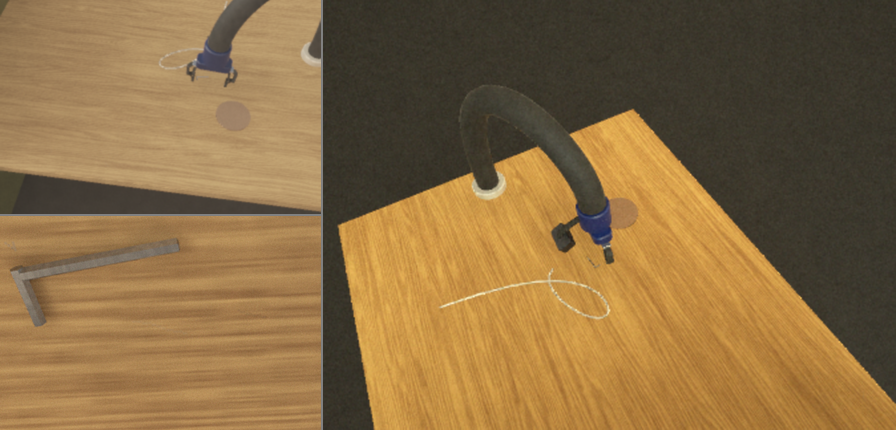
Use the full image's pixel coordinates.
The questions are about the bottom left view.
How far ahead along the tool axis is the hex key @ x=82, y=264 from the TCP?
16 mm

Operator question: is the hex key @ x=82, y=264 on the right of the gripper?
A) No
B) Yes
A)

